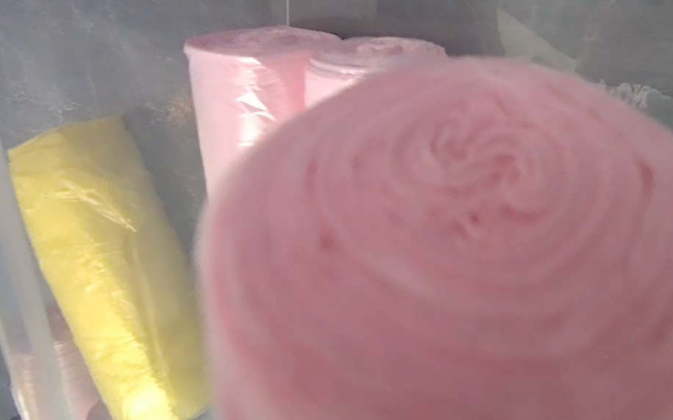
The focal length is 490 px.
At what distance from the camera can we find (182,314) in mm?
267

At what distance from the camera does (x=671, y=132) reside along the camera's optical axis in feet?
0.420

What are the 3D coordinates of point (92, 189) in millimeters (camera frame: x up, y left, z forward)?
(11, 98, 241)

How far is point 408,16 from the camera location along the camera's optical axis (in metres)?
0.163

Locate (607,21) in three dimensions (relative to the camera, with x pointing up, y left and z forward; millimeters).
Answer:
(51, -79, 126)

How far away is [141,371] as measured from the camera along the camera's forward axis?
0.848 feet

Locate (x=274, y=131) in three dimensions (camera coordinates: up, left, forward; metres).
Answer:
(0.023, 0.017, 0.154)

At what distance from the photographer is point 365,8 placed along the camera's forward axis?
0.172 metres

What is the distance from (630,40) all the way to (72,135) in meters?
0.227

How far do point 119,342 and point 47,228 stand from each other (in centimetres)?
5.4

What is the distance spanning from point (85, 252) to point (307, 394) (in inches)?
6.72

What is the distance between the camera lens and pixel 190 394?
26.5 centimetres

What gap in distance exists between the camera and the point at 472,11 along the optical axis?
0.149m

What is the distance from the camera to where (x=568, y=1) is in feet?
0.429

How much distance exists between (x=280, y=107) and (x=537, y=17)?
0.274 feet

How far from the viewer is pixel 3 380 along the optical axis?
494mm

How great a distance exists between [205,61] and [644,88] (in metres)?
0.133
